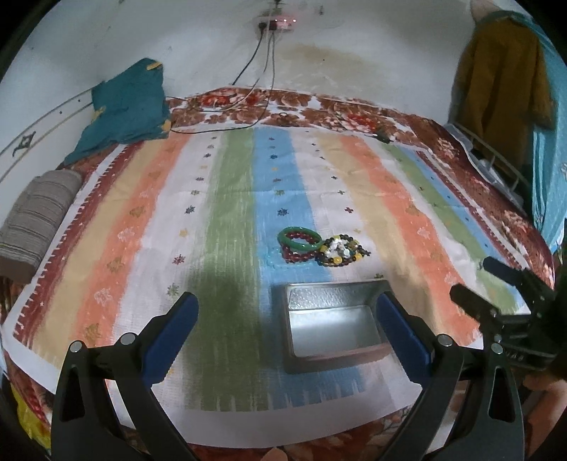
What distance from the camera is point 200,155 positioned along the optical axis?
0.56 metres

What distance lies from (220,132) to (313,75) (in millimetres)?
603

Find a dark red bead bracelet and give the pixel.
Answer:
[296,255]

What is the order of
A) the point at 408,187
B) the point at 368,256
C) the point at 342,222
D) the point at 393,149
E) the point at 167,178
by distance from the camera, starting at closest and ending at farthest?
the point at 368,256 < the point at 342,222 < the point at 167,178 < the point at 408,187 < the point at 393,149

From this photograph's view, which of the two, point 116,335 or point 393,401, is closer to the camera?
point 393,401

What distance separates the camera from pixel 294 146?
25.79 inches

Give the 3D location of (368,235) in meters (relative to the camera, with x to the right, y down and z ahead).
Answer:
(0.163, 0.002, 0.418)

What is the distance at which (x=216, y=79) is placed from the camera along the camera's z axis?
83.2cm

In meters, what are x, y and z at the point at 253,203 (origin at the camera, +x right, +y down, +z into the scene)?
(-0.071, -0.064, 0.446)

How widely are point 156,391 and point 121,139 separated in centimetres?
82.7

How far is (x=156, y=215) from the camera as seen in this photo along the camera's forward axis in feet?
1.26

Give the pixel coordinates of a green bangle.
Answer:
[301, 238]

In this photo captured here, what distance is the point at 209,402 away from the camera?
185 mm

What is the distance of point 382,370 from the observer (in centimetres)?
23.0

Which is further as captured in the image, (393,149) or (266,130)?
(393,149)

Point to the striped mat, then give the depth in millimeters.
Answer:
(230, 213), 417 millimeters

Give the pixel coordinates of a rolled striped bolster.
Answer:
[34, 222]

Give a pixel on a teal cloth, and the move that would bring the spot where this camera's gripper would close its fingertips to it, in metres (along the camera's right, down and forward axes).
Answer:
[126,106], offset (-0.648, -0.546, 0.451)

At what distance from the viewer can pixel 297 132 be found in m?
0.74

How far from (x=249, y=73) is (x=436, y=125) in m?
1.09

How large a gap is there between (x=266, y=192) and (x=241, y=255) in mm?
182

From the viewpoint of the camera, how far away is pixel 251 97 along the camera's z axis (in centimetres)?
88.4
